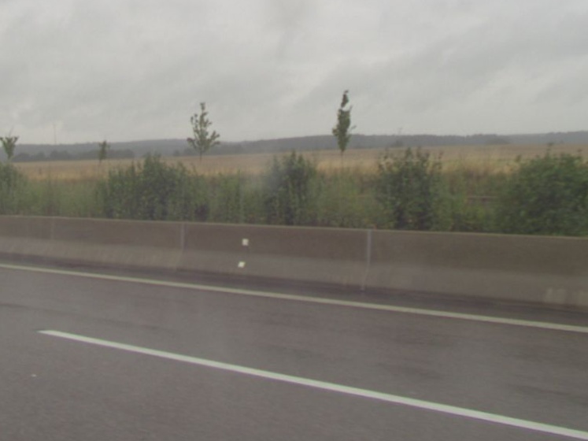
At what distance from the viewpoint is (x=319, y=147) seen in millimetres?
12305

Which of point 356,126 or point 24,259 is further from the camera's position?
point 356,126

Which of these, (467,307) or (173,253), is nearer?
(467,307)

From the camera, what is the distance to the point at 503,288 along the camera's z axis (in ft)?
32.9

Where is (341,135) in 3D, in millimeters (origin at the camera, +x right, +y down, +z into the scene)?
(2258, -4110, 39692)

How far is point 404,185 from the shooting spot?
1167cm

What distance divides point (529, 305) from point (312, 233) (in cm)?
318

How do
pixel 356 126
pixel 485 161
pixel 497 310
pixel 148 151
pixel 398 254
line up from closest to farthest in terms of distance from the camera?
pixel 497 310
pixel 398 254
pixel 148 151
pixel 485 161
pixel 356 126

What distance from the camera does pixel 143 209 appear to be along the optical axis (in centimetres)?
1385

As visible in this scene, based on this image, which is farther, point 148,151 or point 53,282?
point 148,151

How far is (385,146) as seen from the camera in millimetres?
11753

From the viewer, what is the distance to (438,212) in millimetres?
11191

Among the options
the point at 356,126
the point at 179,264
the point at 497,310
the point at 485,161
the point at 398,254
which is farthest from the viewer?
the point at 356,126

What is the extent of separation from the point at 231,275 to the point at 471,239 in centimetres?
379

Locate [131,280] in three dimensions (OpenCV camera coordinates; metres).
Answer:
(-2.47, 0.89, 11.79)

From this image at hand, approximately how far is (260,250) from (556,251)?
431 centimetres

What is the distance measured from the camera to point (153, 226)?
44.5 feet

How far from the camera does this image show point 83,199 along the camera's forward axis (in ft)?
50.4

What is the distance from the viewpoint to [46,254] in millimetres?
15029

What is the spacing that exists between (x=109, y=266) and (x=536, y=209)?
7.21m

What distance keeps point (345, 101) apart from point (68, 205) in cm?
2601

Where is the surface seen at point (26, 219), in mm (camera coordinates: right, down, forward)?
(-5470, -8, 15546)

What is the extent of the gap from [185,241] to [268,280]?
1910mm
